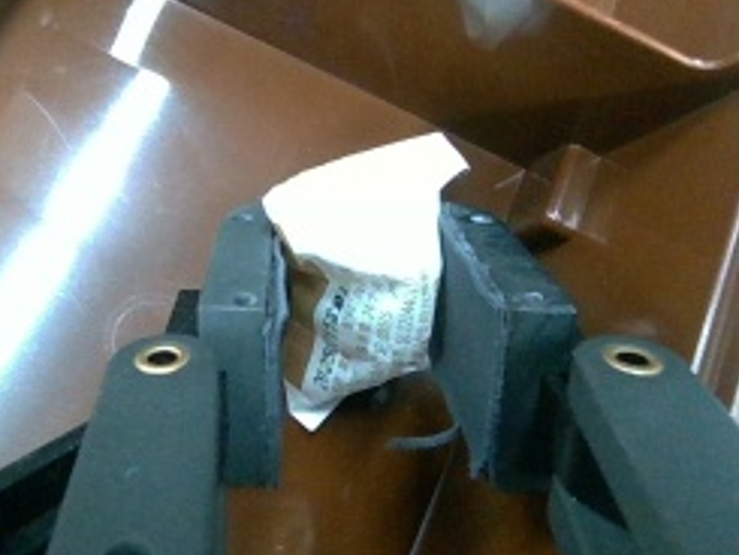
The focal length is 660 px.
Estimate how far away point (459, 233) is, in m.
0.088
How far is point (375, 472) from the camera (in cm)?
11.9
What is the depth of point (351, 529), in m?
0.117
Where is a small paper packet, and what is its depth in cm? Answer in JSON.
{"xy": [354, 212], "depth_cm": 8.9}
